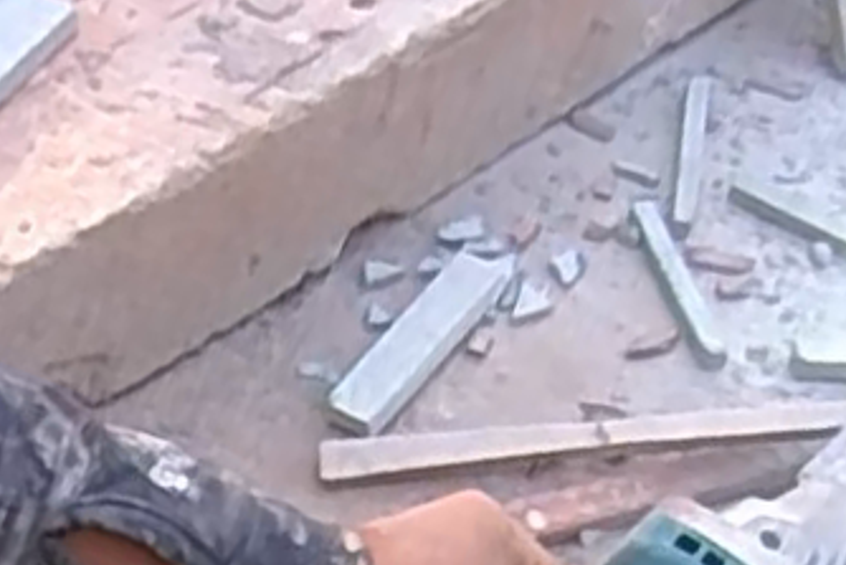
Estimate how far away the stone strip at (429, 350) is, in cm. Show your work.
Opposite edges: (506, 254), (346, 431)
Real span ≈ 9.6 cm
Apparent span = √((506 - 346)² + (431 - 254)²) = 239 px
Focal length ≈ 1570 px
Depth = focal length × real span / apparent span = 1570 × 9.6 / 239 = 63.1 cm
